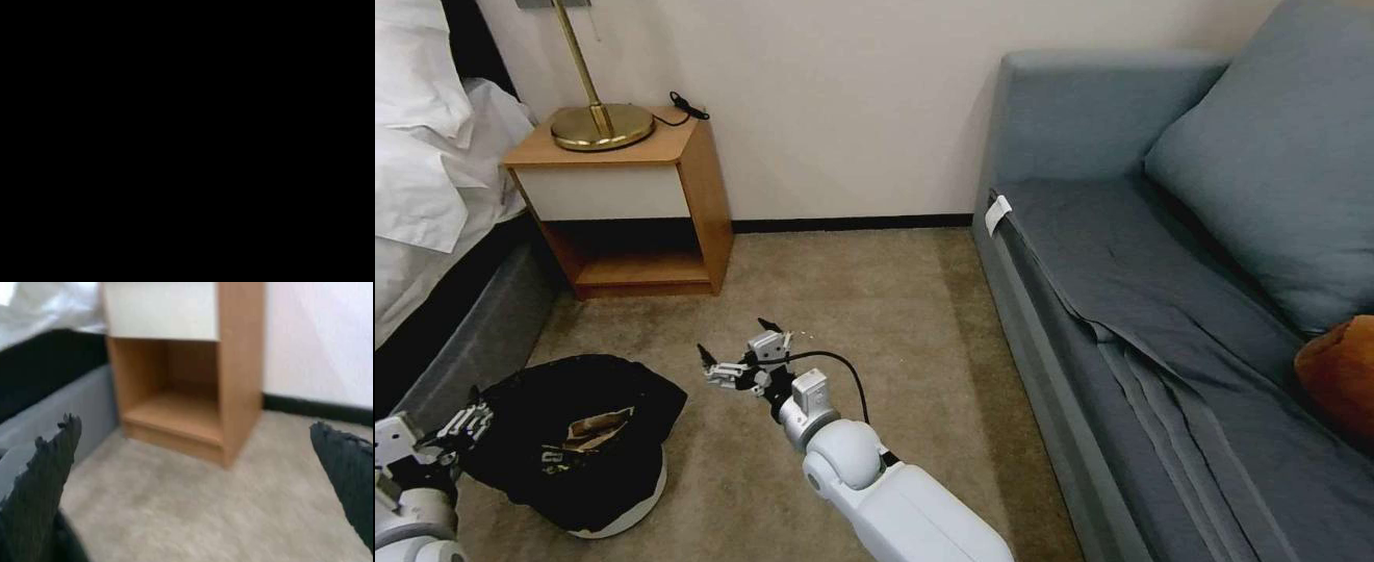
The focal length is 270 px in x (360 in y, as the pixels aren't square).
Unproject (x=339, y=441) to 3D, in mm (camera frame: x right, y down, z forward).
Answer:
(58, 5, 103)

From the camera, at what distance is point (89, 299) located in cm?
76.4

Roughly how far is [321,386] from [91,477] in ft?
2.457

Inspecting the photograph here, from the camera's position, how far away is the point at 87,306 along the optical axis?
76.9 cm

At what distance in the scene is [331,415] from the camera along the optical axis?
87.6cm

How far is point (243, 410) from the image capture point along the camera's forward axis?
813 millimetres

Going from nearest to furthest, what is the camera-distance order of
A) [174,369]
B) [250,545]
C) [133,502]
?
[250,545] → [133,502] → [174,369]

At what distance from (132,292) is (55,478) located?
68.4cm

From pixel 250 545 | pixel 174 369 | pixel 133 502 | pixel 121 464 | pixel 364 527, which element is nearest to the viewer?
pixel 364 527

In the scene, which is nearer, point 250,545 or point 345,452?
point 345,452

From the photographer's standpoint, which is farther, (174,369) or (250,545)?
(174,369)

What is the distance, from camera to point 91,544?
59.0cm

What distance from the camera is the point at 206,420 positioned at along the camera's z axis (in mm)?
829

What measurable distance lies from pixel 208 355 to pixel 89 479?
1.813 feet

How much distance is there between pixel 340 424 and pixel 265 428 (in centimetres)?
22.7

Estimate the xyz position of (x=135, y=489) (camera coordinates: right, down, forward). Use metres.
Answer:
(-0.142, 0.140, 0.722)

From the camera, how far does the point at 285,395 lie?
3.082ft

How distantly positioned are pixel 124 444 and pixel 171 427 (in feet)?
0.629

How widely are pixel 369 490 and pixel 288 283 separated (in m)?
0.838

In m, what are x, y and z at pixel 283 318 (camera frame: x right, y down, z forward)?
(0.305, -0.245, 0.860)

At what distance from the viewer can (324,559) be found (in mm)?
517

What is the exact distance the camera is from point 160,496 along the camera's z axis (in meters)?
0.691

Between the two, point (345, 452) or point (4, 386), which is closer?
point (345, 452)
